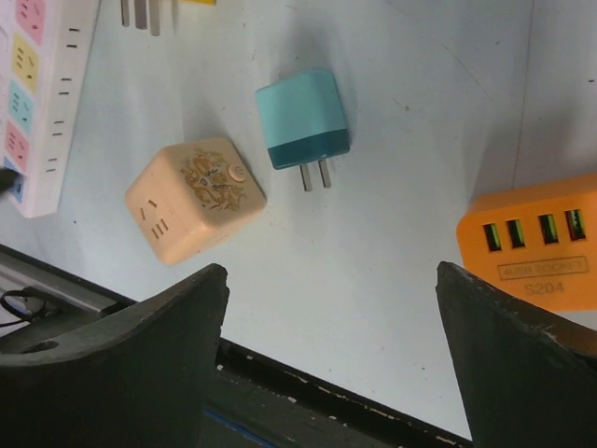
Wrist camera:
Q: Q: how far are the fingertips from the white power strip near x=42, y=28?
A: ~29.6 cm.
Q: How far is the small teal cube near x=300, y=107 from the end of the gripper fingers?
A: ~9.5 cm.
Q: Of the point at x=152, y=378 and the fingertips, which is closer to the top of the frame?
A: The fingertips.
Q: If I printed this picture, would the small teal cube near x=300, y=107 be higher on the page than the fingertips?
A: Yes.
